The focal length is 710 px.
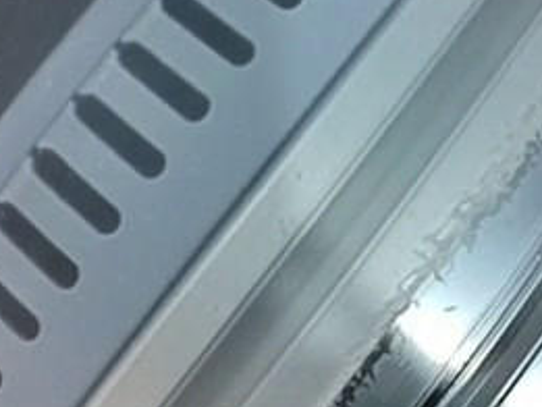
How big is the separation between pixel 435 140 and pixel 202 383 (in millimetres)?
51

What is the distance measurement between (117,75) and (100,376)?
47mm

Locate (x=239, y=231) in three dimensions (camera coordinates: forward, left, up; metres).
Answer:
(0.106, 0.005, -0.004)

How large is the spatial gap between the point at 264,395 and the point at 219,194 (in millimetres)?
31

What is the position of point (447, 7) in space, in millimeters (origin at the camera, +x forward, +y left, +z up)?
(105, -27, 31)

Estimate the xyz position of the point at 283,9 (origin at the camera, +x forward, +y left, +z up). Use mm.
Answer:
(108, -2, 30)

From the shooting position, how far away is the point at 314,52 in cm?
10.7

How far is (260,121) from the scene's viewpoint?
10.7 centimetres

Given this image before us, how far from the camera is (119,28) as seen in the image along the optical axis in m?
0.110

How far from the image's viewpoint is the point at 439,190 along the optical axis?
0.104 meters

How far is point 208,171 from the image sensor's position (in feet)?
0.351

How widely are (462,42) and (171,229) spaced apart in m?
0.053

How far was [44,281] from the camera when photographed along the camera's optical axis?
10.8 centimetres

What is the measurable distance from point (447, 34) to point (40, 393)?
86mm

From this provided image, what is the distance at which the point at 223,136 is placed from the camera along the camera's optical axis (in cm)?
10.7

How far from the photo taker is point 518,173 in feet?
0.335

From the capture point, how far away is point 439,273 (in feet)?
0.338
